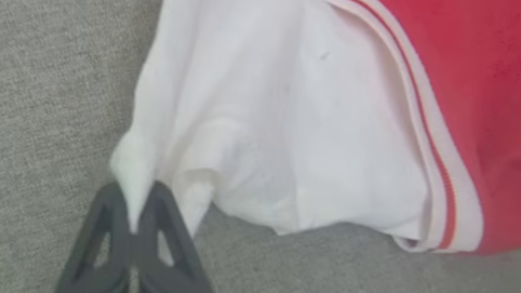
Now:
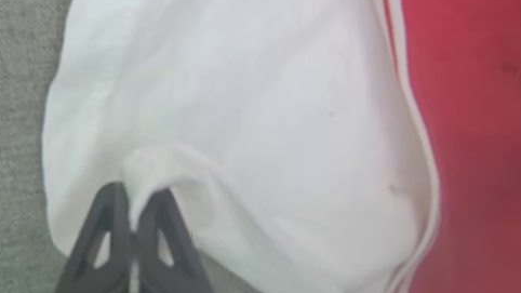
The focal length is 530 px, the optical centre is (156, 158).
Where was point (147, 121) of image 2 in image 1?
out of view
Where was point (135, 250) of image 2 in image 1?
on the gripper
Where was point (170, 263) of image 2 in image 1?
on the gripper
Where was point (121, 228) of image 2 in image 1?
on the gripper
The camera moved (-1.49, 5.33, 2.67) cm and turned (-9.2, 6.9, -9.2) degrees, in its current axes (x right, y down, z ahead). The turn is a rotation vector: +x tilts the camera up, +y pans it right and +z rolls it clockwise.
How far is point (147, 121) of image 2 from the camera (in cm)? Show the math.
In image 1: out of view, so can't triangulate
Depth ≈ 13.2 cm
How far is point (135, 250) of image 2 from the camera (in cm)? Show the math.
In image 1: it moves with the camera, so can't triangulate
Depth ≈ 8.4 cm
